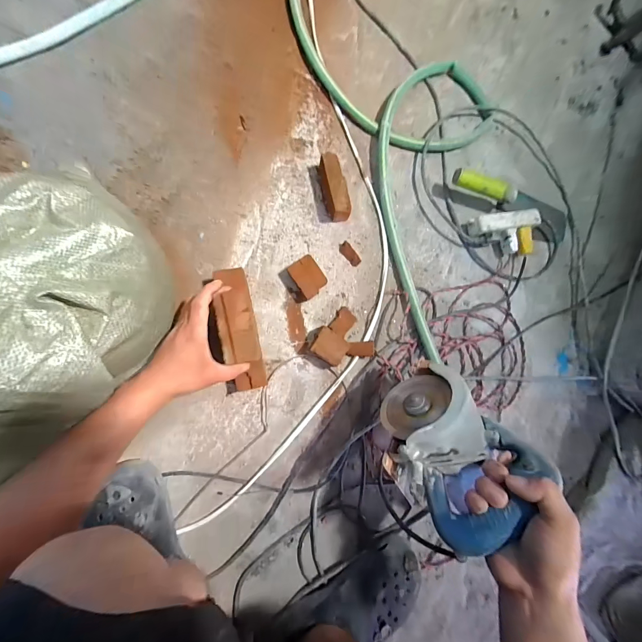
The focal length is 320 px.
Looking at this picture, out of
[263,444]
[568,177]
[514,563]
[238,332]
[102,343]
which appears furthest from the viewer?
[568,177]

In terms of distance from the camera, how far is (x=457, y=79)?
628 mm

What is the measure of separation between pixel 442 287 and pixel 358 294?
160 mm

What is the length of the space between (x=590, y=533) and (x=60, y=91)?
1.239m

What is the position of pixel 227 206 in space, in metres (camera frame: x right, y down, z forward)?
(-0.161, -0.195, 0.553)

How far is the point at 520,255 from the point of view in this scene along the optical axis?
0.595 m

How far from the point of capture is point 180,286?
517 mm

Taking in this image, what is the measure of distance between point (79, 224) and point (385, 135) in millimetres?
492

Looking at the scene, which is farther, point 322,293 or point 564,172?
point 564,172

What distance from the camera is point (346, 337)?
0.564 metres

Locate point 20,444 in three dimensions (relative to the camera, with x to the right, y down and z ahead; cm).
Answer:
(-34.2, 14.1, 36.8)

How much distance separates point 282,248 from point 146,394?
1.030 feet

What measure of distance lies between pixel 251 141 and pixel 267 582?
2.395 ft

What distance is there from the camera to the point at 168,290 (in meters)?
0.506

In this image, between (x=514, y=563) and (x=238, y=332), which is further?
(x=238, y=332)

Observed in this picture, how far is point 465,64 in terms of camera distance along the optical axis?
64.6 centimetres

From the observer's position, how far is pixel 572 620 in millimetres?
269

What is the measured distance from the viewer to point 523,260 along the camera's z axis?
1.940 feet

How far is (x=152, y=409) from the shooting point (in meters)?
0.388

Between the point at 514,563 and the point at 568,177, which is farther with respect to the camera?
the point at 568,177

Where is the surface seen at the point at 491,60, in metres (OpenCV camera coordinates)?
(0.339, -0.519, 0.643)

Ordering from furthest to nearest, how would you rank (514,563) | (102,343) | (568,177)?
(568,177)
(102,343)
(514,563)

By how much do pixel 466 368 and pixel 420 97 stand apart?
1.716ft
